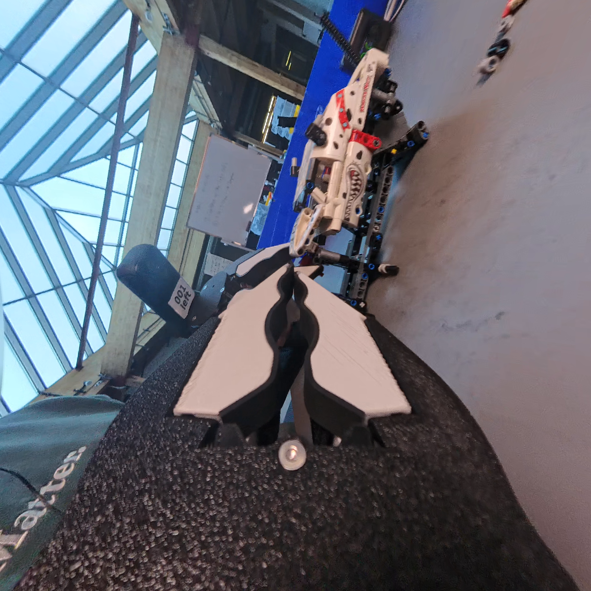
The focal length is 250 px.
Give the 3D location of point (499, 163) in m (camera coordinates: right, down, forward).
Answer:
(0.105, -0.068, 0.128)

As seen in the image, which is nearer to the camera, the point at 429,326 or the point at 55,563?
the point at 55,563

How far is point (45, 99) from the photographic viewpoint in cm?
430.2

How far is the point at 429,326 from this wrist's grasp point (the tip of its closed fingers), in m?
0.08

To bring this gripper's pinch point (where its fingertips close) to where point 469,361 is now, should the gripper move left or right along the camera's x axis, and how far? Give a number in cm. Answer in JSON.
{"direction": "right", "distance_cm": 7.8}

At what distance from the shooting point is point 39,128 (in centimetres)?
447.1

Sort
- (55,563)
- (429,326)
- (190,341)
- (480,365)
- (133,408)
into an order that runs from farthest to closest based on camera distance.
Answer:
(429,326), (480,365), (190,341), (133,408), (55,563)

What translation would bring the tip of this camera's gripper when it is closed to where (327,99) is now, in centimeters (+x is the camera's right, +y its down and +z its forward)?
(6.6, -39.4, 36.4)

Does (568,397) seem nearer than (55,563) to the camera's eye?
No

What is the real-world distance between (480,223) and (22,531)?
1.109 ft

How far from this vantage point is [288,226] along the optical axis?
0.60 m

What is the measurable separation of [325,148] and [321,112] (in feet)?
1.47

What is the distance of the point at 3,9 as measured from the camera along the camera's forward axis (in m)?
3.28

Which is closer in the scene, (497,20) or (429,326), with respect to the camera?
(429,326)

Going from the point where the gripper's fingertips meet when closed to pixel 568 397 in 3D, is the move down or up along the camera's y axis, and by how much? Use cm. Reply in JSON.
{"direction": "down", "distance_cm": 4.6}

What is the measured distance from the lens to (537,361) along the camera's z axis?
0.09m

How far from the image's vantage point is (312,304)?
105 millimetres

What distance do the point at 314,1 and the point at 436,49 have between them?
6.53m

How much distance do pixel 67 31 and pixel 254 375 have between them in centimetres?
691.0

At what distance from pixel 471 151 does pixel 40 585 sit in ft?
0.74

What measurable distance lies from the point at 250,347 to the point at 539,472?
100 mm

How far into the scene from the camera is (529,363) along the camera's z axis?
0.09m

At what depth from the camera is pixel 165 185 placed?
4.98 m

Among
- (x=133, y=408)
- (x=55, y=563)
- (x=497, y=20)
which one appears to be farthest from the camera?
(x=497, y=20)

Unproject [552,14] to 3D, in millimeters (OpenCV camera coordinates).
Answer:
(128, -139, 123)

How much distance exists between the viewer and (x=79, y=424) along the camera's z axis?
27.4 cm

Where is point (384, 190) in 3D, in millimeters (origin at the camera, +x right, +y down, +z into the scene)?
(74, -86, 204)
